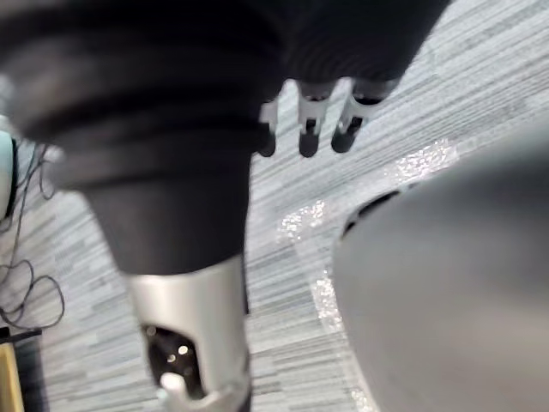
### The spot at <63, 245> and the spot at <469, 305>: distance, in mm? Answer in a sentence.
The distance of the spot at <63, 245> from the spot at <469, 305> is about 1365 millimeters.

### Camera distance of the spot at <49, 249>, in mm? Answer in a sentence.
Relative to the camera, the spot at <49, 249> sits at a depth of 1129 millimeters.

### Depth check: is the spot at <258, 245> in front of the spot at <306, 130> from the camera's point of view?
No

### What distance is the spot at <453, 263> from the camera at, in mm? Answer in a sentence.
From the lens, the spot at <453, 263> is about 109 millimeters away.

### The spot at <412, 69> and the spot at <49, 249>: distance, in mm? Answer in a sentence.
Measured in 3D, the distance from the spot at <412, 69> to the spot at <49, 249> is 1467 millimeters.

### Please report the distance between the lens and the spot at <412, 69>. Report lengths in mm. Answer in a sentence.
Relative to the camera, the spot at <412, 69> sits at a depth of 533 millimeters.

